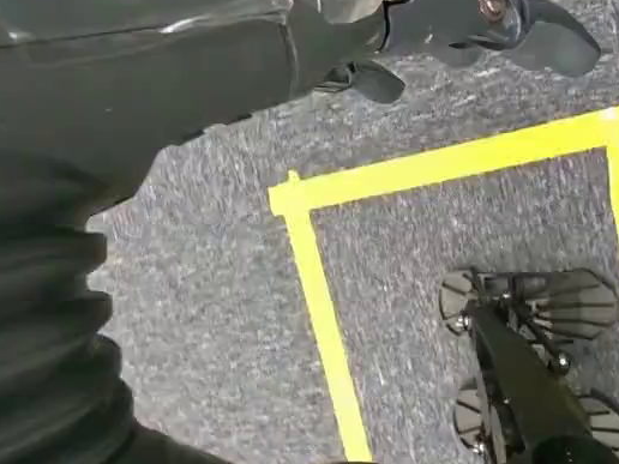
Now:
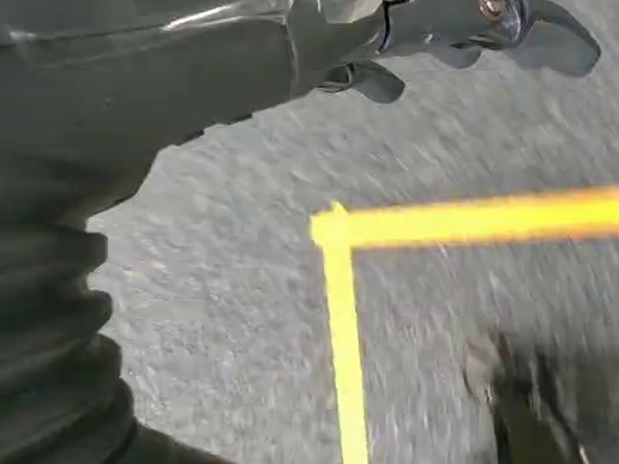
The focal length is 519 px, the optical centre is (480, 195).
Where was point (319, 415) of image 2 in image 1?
[306, 380]
